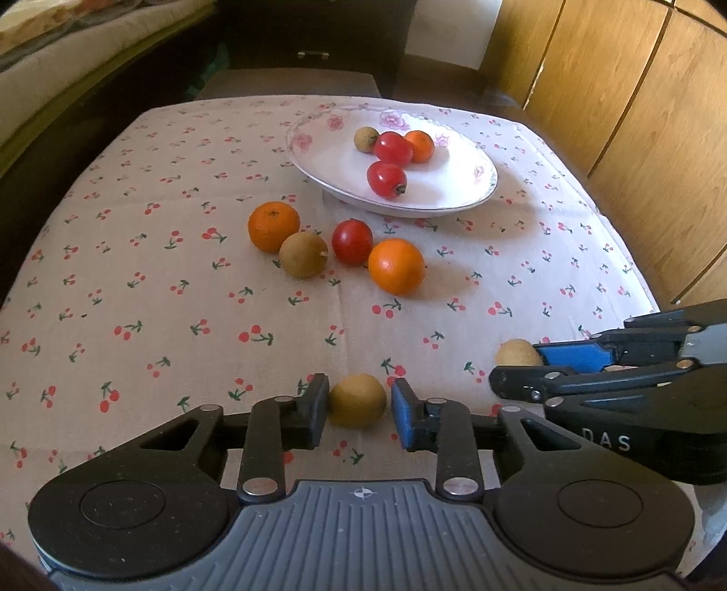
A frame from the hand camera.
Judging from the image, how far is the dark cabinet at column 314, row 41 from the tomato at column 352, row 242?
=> 940 mm
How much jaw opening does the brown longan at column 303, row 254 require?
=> 28 mm
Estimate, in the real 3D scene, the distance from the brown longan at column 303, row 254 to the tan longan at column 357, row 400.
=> 95 mm
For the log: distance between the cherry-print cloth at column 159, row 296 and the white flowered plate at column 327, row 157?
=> 188 mm
